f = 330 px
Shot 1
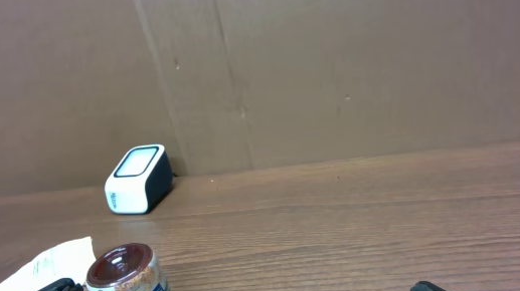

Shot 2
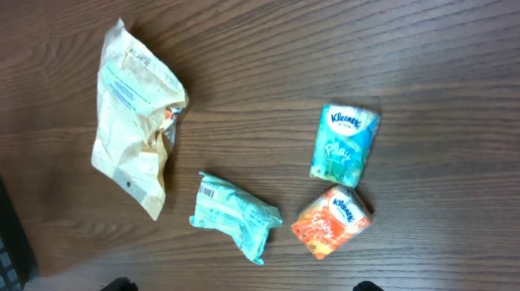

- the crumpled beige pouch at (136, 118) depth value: 36.7 centimetres.
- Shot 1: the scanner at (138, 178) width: 11.7 centimetres.
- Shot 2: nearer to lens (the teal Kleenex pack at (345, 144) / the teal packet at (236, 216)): The teal Kleenex pack.
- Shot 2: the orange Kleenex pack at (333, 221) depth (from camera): 33.8 centimetres.
